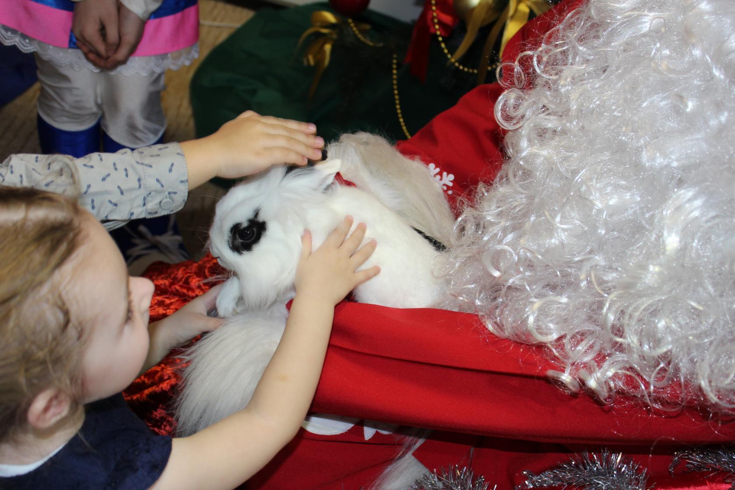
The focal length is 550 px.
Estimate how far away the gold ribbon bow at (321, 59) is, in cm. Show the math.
Endpoints: (368, 25), (308, 98)
True span ≈ 27.3 cm
Apparent span = √((368 − 308)² + (98 − 25)²) = 94 px
Distance from the camera = focal length × true span ÷ apparent span = 550 × 27.3 ÷ 94 = 159.7 cm
